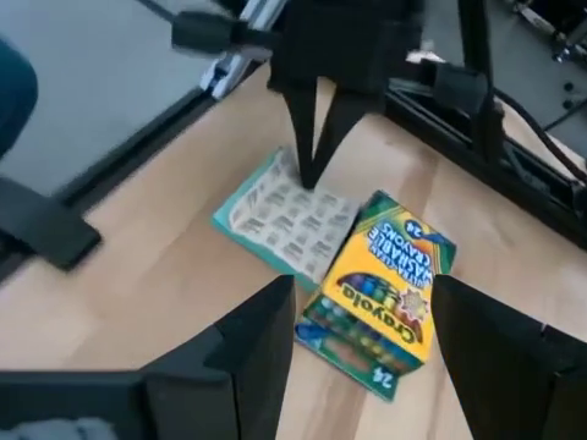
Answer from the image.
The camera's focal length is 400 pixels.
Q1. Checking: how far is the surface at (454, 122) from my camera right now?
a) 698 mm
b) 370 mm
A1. b

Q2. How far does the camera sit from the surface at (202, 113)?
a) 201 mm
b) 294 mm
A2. b

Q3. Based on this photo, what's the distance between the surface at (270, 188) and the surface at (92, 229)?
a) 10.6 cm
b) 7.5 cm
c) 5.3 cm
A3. a

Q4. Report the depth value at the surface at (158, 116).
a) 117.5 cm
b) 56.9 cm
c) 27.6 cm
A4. c

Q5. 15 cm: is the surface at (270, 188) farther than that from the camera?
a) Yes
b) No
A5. a

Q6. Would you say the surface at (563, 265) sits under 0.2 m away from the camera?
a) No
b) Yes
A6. a

